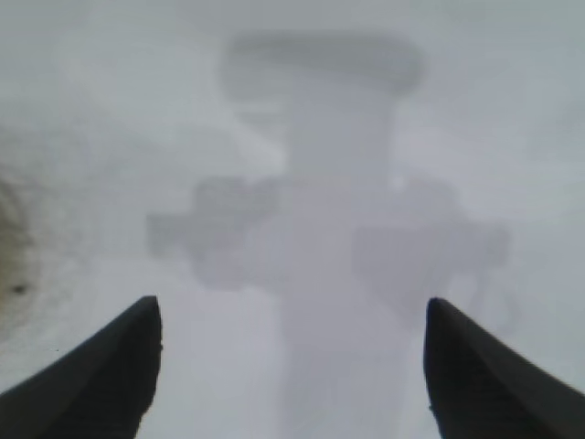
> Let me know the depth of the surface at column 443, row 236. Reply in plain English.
The surface at column 443, row 236 sits about 21.3 cm away.
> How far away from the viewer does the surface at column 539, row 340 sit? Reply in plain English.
The surface at column 539, row 340 sits about 22.0 cm away.
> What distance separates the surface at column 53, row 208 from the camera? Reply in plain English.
21.9 cm or so.
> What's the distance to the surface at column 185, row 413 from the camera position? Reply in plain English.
The camera is 23.9 cm from the surface at column 185, row 413.
